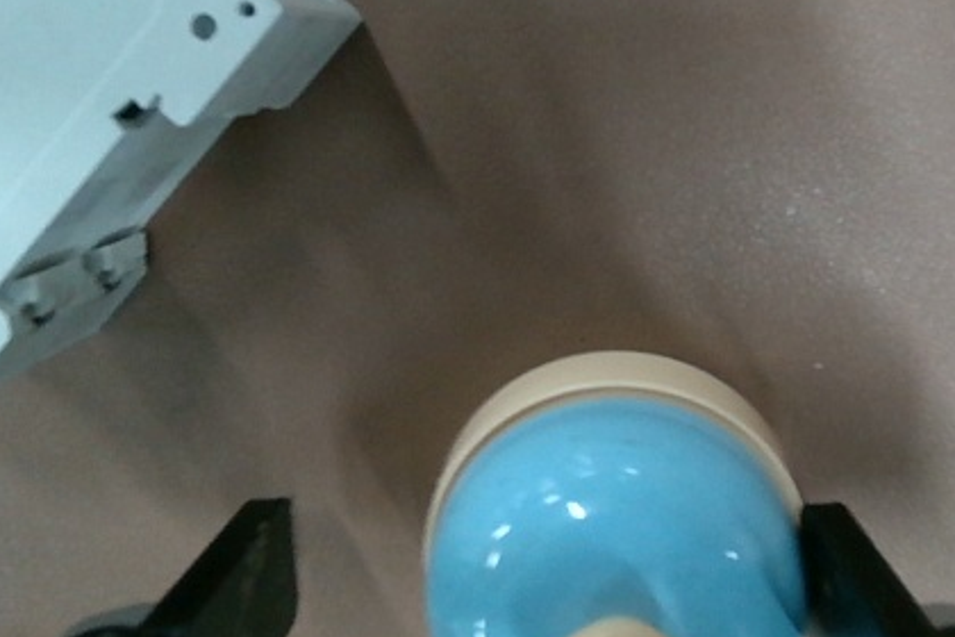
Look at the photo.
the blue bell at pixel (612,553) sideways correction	Right: 1.1 centimeters.
